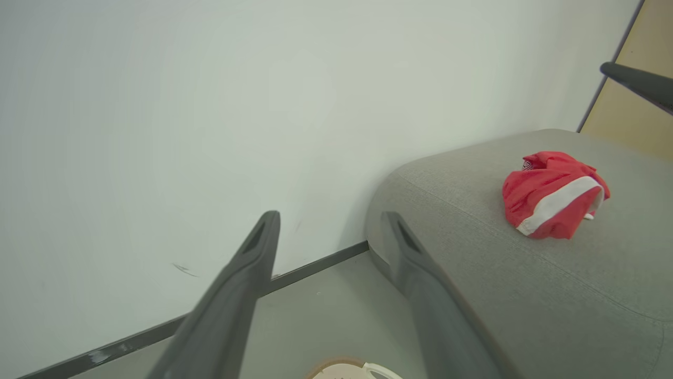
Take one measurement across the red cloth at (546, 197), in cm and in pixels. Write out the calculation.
Physical size: about 15.0 cm
Edge pixels: (517, 228), (581, 162)
Size in the image = sqrt((581 - 517)^2 + (228 - 162)^2) = 92 px
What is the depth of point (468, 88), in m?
0.728
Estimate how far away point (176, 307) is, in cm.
52.9
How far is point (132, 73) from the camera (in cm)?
32.2
